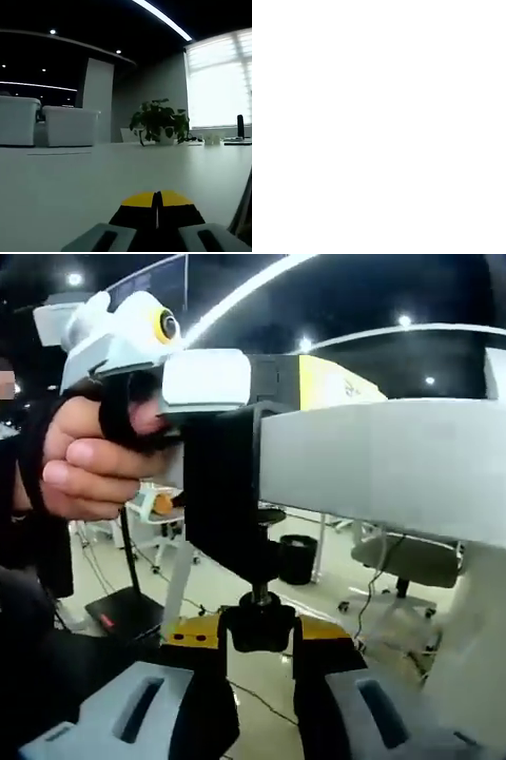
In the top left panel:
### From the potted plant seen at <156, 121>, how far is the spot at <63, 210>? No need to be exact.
roughly 844 mm

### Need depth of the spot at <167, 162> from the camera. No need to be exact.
roughly 357 mm

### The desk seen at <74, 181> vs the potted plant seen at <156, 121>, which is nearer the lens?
the desk

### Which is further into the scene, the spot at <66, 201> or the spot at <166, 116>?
the spot at <166, 116>

